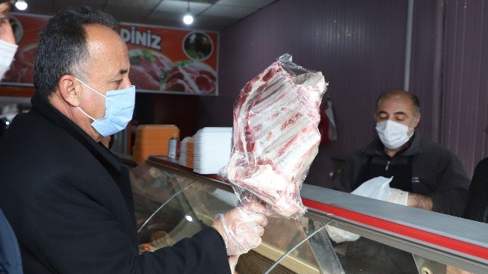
> How wide is the transparent glove at (241, 228), for grasping purposes? Measure in millimeters. Return JSON.
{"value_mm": 97}
> Guess how far the transparent glove at (241, 228) is from the lens. Measure in millimeters. Return JSON.
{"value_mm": 1067}
> What's the actual width across the blue surgical face mask at (113, 110)? Measure in millimeters. Return JSON.
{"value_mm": 145}
> Which one's further back, the blue surgical face mask at (113, 110) or the plastic bag at (276, 136)? Return JSON.
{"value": "blue surgical face mask"}
> Give me the depth of the black coat sleeve at (116, 254). Measure in millimeters. Return JSON.
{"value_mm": 1000}
